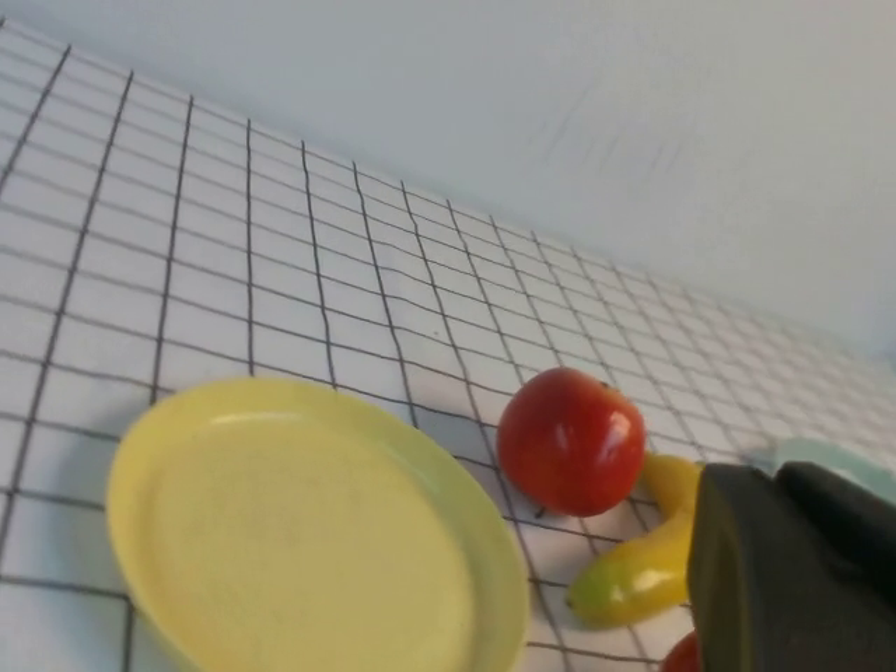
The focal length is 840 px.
I'm curious how wide the apple at (570,434) is. (Unit: millimetres) Roughly is fine. Answer in JSON. -> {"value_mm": 75}
